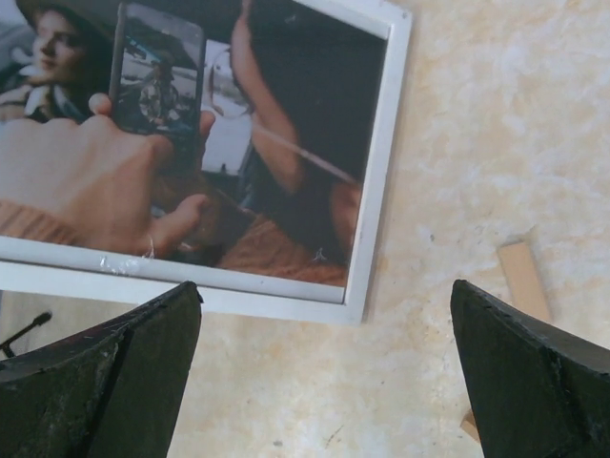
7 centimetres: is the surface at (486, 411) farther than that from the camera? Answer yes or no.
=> Yes
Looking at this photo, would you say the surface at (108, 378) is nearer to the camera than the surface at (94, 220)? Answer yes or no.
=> Yes
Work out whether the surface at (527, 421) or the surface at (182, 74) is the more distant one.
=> surface at (182, 74)
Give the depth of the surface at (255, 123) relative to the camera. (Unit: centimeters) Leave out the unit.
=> 38.7
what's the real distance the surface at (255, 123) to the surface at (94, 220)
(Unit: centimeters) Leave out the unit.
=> 15.9
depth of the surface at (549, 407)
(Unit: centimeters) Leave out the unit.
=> 7.7
